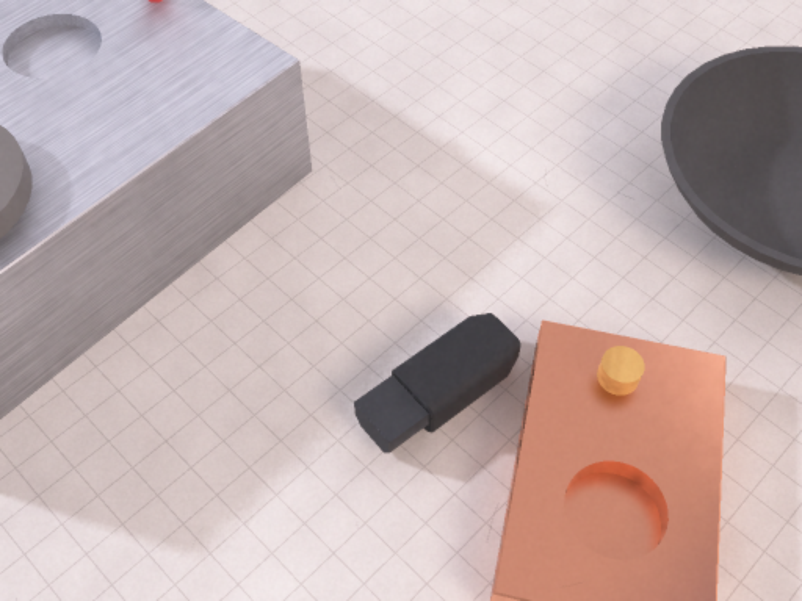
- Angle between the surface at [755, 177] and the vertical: 90 deg
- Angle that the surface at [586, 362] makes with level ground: 0 deg
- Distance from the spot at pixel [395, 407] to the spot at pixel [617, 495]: 6.4 cm
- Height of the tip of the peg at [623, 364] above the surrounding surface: 0.7 cm
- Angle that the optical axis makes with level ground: 56 deg
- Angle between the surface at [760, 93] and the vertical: 41 deg
